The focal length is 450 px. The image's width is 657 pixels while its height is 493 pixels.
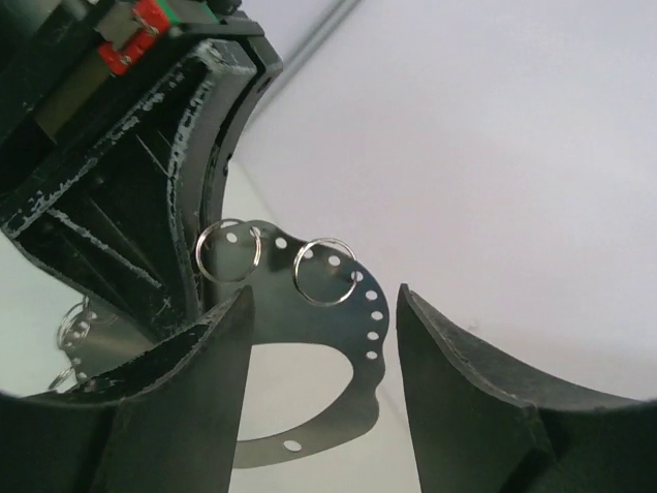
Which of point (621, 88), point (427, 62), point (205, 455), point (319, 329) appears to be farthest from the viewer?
point (427, 62)

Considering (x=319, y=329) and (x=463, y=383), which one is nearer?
(x=463, y=383)

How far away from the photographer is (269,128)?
954mm

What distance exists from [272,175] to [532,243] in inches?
20.96

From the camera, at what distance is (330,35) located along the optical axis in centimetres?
86.2

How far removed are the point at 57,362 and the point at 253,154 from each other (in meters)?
0.62

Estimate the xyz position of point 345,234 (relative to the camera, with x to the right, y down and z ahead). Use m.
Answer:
(0.033, -0.024, 0.881)

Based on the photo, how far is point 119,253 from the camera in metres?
0.16

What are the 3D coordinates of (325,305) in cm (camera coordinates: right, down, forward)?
(-0.1, 2.1, 16.0)

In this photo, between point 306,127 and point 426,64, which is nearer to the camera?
point 426,64

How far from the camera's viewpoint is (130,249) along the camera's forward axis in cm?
15.7

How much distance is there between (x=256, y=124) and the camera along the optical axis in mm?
967

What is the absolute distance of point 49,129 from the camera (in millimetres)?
122

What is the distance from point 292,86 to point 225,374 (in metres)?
0.89

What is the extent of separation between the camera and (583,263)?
68.0 centimetres

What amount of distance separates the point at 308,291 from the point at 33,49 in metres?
0.10

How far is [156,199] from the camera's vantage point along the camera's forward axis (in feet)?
0.48

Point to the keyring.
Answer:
(324, 273)
